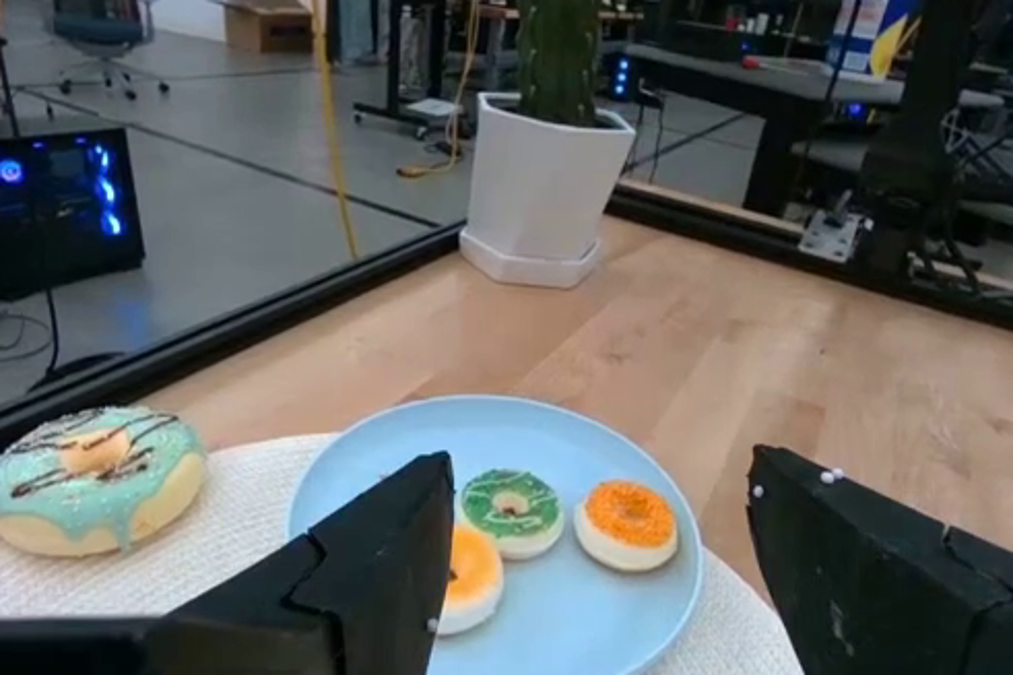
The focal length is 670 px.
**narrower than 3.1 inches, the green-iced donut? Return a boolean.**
True

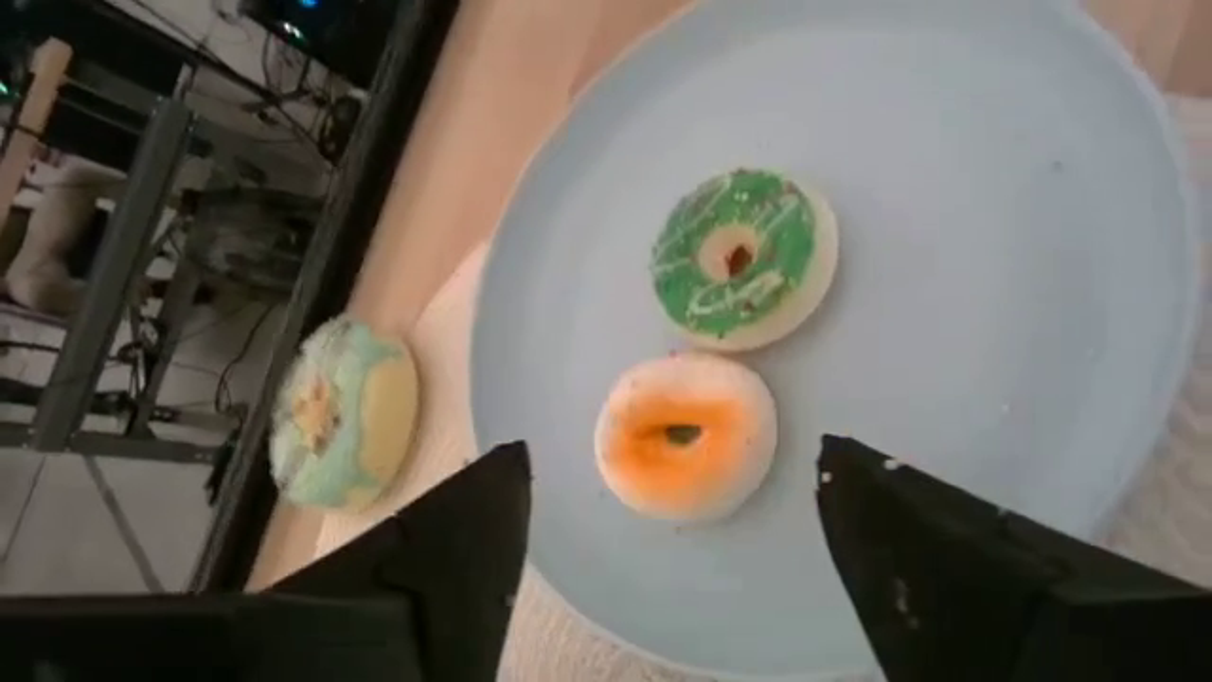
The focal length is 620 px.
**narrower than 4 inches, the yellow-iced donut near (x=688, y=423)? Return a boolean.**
True

